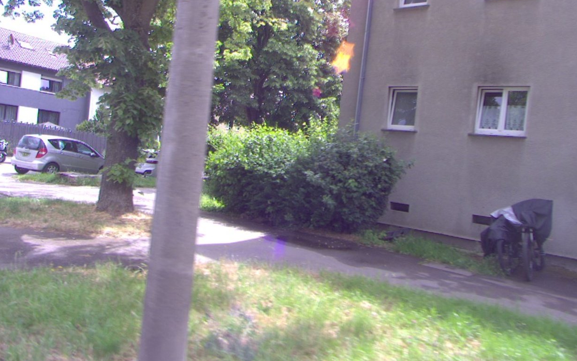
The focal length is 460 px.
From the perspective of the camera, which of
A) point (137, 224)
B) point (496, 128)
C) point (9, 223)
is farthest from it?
point (496, 128)

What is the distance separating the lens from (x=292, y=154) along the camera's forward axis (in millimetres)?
10032

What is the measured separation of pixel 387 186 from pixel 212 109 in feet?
22.6

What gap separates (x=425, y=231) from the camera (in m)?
10.2

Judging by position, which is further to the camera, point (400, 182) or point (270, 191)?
point (400, 182)

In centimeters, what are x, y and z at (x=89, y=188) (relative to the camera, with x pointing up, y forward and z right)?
(-24, 1395, -599)

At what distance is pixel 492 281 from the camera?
6934 mm

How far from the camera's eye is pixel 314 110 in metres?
22.3

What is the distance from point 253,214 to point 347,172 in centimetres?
279

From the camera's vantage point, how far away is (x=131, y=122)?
7511 millimetres

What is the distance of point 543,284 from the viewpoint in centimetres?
709

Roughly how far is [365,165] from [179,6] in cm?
663

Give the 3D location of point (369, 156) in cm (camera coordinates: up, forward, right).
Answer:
(45, 884, 156)

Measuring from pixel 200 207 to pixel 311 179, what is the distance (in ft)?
19.8

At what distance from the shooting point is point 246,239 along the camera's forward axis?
7.91m

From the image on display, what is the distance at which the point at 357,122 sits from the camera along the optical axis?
1119 centimetres

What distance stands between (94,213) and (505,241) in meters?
6.86

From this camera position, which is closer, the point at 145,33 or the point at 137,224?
the point at 137,224

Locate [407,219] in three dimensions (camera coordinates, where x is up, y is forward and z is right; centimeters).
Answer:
(-84, 1049, 271)

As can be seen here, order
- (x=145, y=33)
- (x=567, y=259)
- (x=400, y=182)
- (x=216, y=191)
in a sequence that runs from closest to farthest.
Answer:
1. (x=145, y=33)
2. (x=567, y=259)
3. (x=400, y=182)
4. (x=216, y=191)

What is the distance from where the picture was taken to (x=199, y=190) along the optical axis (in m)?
2.55

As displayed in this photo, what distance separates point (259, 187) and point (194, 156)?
7455mm
